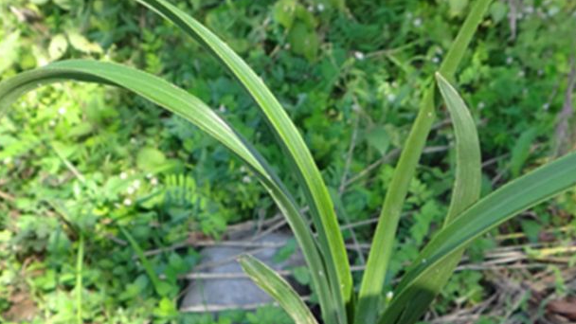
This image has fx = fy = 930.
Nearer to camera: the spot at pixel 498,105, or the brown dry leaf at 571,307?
the brown dry leaf at 571,307
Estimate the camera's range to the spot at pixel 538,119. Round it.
approximately 74 cm
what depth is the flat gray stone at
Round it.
approximately 69 cm
